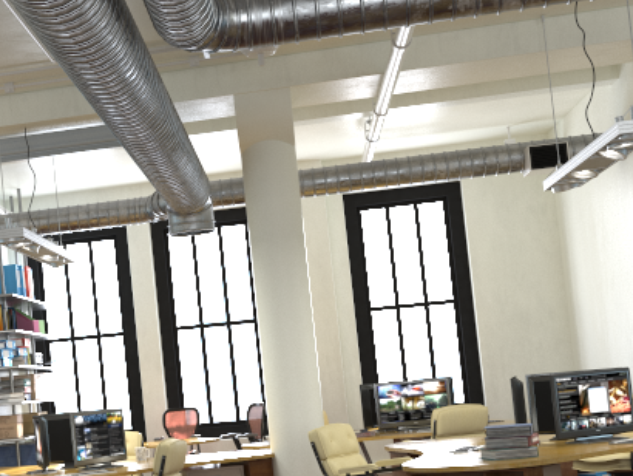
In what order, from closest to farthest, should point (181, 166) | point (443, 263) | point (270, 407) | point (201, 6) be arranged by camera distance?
point (201, 6) < point (181, 166) < point (270, 407) < point (443, 263)

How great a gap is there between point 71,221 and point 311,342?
4429mm

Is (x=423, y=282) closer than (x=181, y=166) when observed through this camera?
No

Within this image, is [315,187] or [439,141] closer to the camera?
[315,187]

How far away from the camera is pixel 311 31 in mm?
8182

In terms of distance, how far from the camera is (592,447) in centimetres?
1087

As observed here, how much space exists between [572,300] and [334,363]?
10.4ft

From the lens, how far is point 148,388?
19.8 m

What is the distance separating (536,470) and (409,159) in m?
6.45

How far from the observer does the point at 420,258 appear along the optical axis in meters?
20.4

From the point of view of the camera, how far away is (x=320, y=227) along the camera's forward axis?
19.8 metres

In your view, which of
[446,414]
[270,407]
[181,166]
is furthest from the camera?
[446,414]

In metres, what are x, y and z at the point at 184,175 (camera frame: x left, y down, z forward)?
(1.20, -0.58, 12.81)

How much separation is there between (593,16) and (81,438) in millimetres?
5914

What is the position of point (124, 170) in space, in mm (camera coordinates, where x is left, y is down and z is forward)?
(2558, -931, 18709)

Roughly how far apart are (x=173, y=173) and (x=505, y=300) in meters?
8.60

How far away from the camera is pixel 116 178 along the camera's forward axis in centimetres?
1930

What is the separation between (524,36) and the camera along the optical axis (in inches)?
524

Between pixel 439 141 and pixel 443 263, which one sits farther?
pixel 443 263

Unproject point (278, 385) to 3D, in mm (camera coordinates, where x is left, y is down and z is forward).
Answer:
(350, 1395, 13281)

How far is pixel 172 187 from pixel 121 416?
7.44 ft

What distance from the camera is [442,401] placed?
1595cm

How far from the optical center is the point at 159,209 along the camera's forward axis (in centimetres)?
1610
